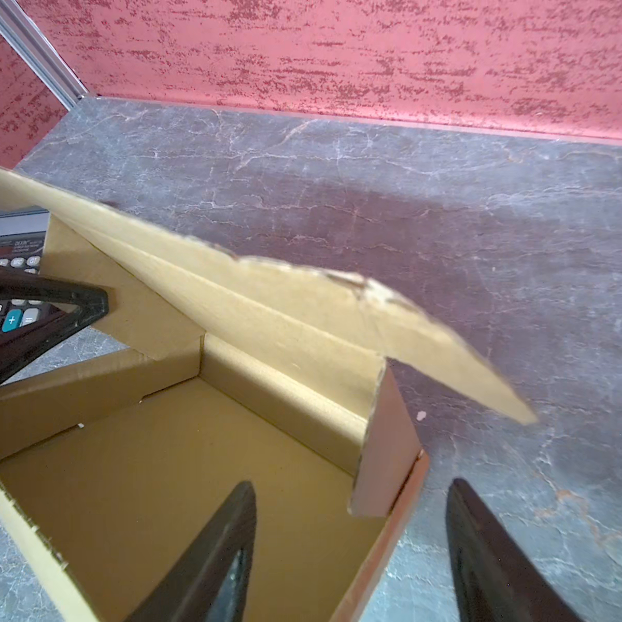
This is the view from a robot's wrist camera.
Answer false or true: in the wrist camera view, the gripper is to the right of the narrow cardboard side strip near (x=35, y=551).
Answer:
true
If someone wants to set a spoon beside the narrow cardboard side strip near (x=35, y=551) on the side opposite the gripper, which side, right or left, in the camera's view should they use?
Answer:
left
